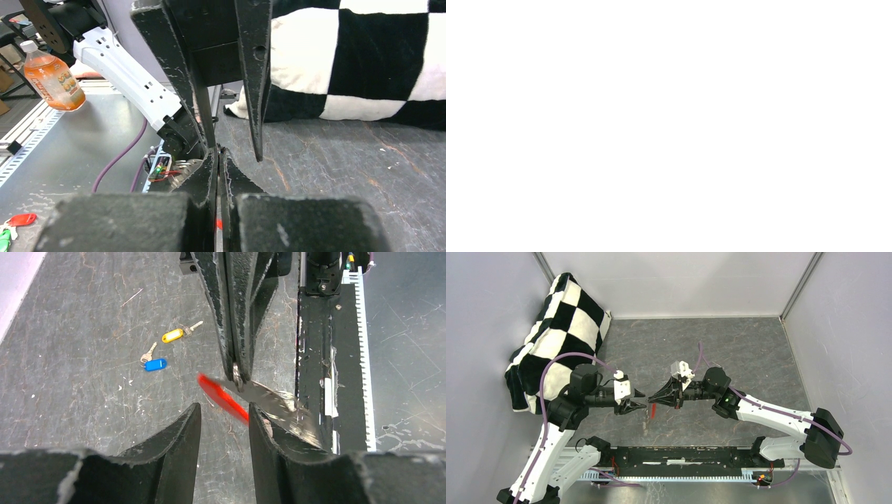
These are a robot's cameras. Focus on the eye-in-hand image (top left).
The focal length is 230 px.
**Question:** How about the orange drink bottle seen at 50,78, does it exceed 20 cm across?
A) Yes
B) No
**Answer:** B) No

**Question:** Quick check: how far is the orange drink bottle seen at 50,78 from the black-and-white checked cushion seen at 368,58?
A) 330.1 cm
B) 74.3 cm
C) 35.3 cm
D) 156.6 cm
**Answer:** B) 74.3 cm

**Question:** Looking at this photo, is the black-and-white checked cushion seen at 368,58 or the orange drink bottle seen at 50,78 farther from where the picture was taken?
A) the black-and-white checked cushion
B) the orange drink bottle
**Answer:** B) the orange drink bottle

